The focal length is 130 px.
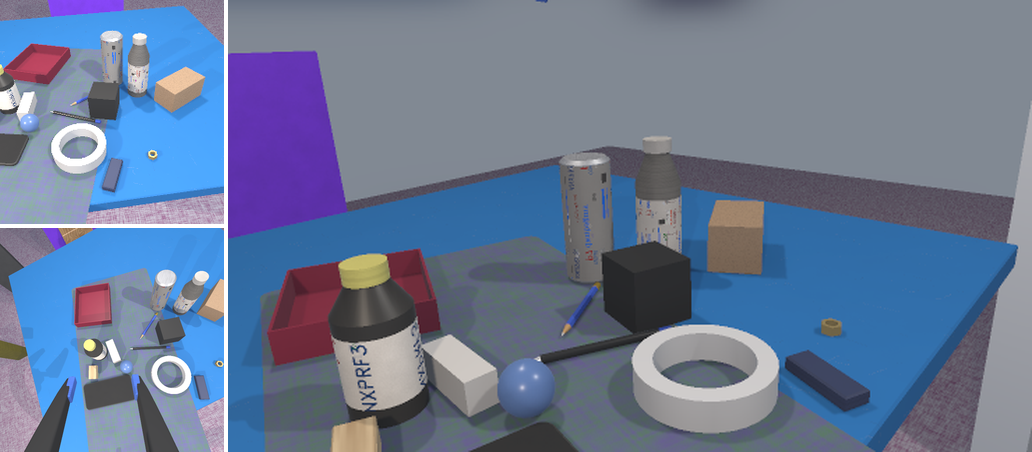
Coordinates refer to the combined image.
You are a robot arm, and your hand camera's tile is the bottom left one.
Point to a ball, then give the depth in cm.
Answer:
(126, 366), 37.4 cm

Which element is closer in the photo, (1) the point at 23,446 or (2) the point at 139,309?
(2) the point at 139,309

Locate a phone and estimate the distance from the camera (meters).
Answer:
(108, 392), 0.392 meters

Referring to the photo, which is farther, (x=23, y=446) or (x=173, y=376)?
(x=23, y=446)

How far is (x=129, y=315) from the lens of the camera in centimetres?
46.1

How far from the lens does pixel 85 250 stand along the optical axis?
1.944 ft

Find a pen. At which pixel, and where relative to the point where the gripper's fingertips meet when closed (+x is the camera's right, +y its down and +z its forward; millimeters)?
[151, 347], offset (135, -18, 266)

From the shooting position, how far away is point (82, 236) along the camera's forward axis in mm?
622

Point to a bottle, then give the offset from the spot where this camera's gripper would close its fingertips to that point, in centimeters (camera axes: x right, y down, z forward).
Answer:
(95, 349), offset (-3.6, -1.8, 20.3)

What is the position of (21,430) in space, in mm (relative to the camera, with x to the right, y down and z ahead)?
(-931, 935, 1307)

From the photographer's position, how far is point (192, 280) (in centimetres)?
30.9

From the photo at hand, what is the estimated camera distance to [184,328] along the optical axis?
1.365ft

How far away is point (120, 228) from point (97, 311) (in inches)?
17.28

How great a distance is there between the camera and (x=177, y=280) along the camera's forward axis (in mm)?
469

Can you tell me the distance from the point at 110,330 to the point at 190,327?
266mm

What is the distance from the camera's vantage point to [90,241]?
60.3 centimetres

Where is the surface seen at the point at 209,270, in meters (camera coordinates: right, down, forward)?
(0.351, -0.250, 0.458)

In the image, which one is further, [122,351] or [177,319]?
[122,351]

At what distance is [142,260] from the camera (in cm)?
52.2

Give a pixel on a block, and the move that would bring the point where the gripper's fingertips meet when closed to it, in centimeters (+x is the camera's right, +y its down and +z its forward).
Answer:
(113, 351), offset (1.4, -0.7, 26.3)

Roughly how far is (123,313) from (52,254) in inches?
19.12

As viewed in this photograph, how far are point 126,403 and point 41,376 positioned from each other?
12.25 inches
